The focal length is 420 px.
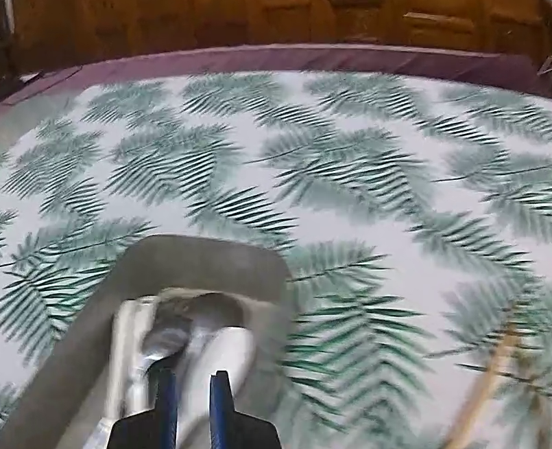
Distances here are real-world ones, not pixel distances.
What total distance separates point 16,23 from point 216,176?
1830mm

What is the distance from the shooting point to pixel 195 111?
605 mm

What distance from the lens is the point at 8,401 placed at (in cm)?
24.6

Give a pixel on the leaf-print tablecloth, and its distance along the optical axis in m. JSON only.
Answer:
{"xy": [398, 160], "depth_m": 0.437}

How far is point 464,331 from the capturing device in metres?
0.266

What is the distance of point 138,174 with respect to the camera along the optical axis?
478mm

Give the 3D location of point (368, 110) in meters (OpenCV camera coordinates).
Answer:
(0.126, -0.150, 0.538)

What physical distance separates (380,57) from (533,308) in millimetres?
944

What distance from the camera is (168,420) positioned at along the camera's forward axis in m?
0.090

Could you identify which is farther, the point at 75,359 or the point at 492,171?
the point at 492,171

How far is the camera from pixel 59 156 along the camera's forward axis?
1.855ft

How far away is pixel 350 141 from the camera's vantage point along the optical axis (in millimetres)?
478

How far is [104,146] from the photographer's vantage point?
56.0cm

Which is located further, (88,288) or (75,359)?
(88,288)

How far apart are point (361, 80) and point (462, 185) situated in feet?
0.988

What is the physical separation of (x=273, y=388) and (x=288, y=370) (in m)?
0.016

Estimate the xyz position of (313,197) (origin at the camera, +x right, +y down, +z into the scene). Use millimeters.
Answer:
(35, -26, 400)
